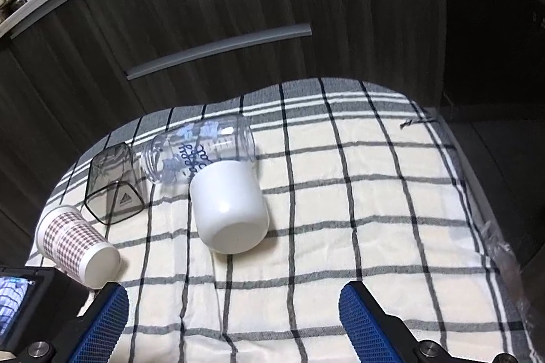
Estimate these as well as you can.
To place the red-checked paper cup at (x=66, y=239) at the white cup at (x=230, y=212), the robot would have to move it horizontally to the right in the image.
Moving the red-checked paper cup at (x=66, y=239) over to the cloth at (x=238, y=354) requires a horizontal shift in the frame to the right.
the on-screen vertical direction for getting the cloth at (x=238, y=354) to the red-checked paper cup at (x=66, y=239) is up
Vertical direction of the cloth at (x=238, y=354) from the white cup at (x=230, y=212) in the frame: down
